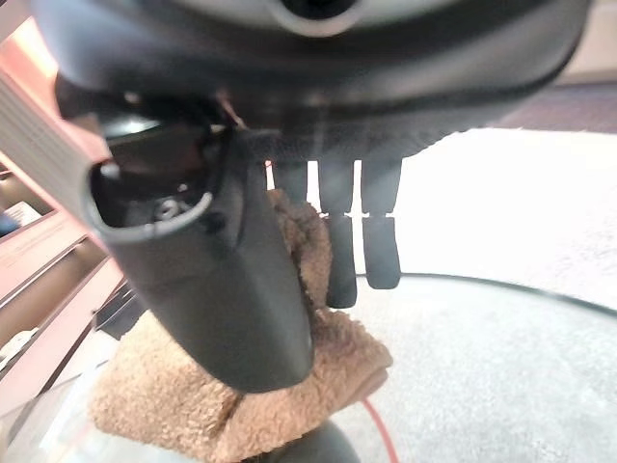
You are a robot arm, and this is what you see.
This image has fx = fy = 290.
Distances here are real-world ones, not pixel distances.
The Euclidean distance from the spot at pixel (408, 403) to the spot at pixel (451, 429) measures 75 mm.
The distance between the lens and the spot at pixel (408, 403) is 464 mm.
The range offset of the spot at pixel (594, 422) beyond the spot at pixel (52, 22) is 281 mm.
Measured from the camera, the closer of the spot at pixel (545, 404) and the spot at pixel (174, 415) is the spot at pixel (174, 415).
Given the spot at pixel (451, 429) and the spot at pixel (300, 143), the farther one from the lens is the spot at pixel (451, 429).
